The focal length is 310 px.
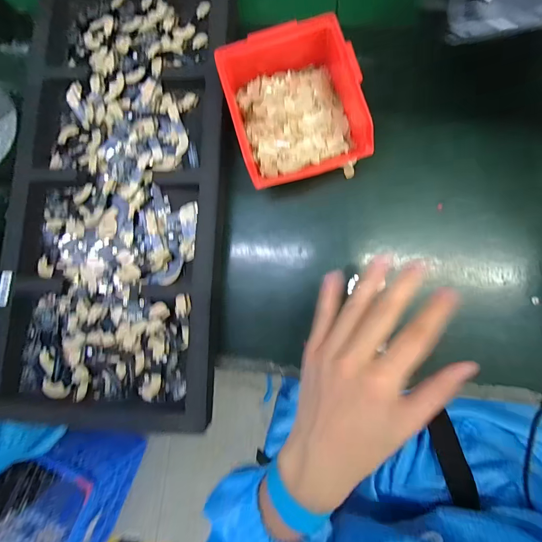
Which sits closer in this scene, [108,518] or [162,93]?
[162,93]

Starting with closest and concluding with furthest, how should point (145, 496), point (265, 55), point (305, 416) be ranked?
point (305, 416), point (265, 55), point (145, 496)

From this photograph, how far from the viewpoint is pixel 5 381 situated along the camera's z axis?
330mm

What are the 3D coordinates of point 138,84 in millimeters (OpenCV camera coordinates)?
(-146, -208, 332)

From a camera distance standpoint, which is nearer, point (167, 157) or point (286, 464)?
point (286, 464)

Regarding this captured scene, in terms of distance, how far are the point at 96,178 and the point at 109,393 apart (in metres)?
0.222

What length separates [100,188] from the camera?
13.12 inches

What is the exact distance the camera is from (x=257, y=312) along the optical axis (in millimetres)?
327

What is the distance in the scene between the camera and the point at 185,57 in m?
0.331

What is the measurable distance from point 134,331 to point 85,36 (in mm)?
338

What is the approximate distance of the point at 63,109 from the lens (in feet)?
1.121

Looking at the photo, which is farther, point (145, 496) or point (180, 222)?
point (145, 496)

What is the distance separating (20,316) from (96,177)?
0.528 ft

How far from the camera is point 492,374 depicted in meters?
0.295

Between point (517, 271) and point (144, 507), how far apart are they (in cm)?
134.1

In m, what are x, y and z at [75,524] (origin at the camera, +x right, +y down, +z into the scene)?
(-0.457, 0.591, 0.824)

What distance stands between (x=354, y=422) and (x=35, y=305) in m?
0.332

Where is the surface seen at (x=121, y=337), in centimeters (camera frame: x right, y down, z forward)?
(-14.6, 6.3, 32.3)

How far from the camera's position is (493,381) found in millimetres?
294

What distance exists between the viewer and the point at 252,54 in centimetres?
28.4

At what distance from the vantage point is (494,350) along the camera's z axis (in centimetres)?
29.6

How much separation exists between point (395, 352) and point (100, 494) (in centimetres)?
96.2

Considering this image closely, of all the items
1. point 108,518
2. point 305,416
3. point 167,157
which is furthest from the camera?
point 108,518
